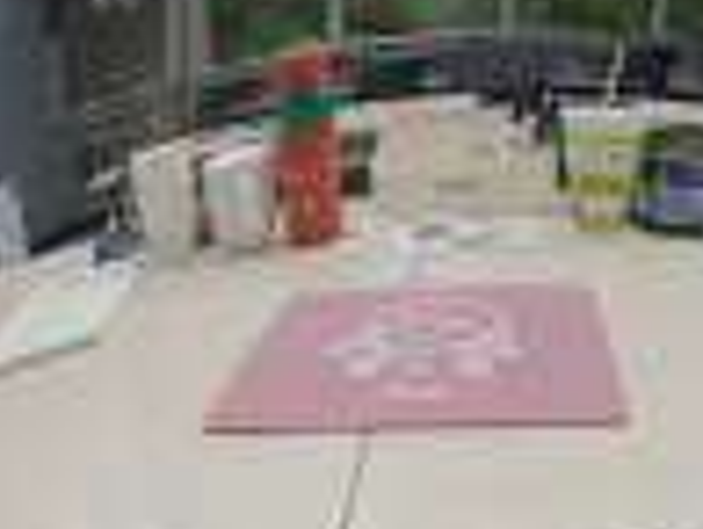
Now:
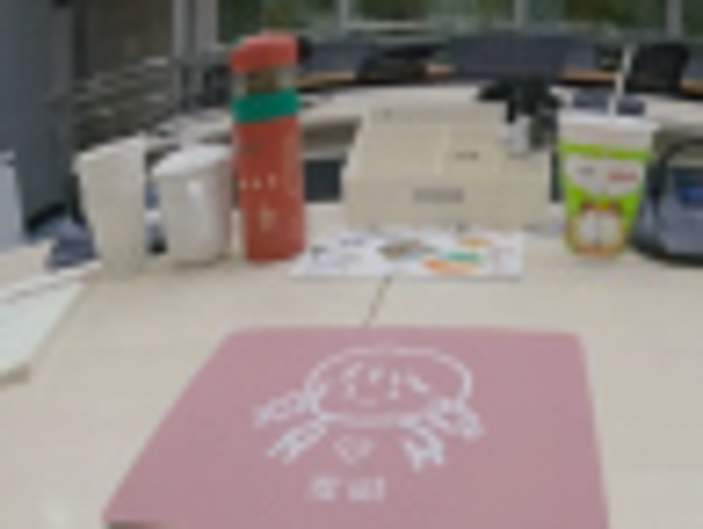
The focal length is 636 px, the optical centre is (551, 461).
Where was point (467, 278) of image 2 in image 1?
[491, 250]
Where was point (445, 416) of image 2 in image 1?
[489, 344]
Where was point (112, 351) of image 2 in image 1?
[180, 318]
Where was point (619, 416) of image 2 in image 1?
[630, 340]
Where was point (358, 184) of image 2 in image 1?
[387, 178]
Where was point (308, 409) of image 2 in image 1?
[372, 344]
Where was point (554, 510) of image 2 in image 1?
[584, 400]
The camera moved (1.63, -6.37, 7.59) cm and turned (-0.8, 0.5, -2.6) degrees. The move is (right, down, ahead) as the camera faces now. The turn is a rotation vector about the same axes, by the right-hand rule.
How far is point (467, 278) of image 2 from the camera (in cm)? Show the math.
Match in image 1: (491, 250)
Lens distortion: too large to triangulate
Estimated depth: about 52.2 cm
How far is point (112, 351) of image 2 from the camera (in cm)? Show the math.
Match in image 1: (180, 318)
Lens distortion: too large to triangulate
Estimated depth: about 40.5 cm
